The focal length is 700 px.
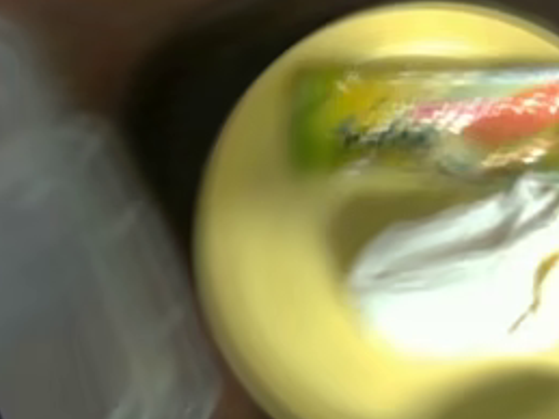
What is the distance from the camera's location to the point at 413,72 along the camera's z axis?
283mm

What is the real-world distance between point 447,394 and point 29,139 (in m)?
0.201

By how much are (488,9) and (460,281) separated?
4.68 inches

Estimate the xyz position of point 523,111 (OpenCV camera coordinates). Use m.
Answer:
(0.100, -0.040, 0.278)

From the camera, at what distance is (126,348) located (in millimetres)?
277

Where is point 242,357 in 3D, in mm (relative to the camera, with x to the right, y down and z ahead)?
(-13, 54, 260)

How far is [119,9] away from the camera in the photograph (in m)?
0.319

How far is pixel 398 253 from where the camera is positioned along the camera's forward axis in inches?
9.99

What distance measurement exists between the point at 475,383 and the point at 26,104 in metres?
0.219

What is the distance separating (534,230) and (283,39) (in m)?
0.136

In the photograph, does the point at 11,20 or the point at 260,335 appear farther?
the point at 11,20

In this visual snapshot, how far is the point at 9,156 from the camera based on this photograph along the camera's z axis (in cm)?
30.3

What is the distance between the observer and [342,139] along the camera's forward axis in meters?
0.284

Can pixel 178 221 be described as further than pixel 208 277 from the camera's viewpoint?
Yes

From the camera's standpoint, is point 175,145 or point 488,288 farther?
point 175,145

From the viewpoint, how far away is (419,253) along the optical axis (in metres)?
0.254

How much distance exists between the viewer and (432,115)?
281 millimetres

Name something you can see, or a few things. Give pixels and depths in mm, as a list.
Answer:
- white scrap (488,262): 257 mm
- wrapper (467,119): 281 mm
